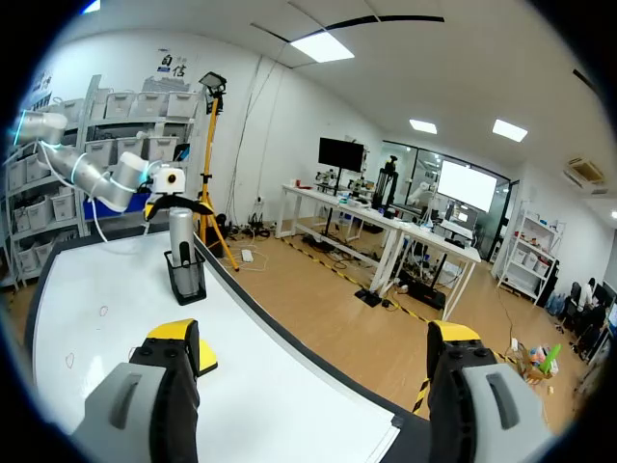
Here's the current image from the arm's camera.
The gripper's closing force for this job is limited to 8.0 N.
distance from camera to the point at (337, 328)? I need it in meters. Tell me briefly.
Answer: Close to 1.42 m.
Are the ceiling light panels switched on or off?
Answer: Switched on
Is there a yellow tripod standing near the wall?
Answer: Yes, a yellow tripod stands near the wall.
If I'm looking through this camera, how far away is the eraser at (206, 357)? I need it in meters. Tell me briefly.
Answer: Looks like 0.24 m.
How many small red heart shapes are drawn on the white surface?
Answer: There are two small red hearts drawn on it.
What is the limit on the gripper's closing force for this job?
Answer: The closing force is limited to 8.0 N.
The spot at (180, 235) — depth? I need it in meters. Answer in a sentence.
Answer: The spot at (180, 235) sits about 0.33 m away.
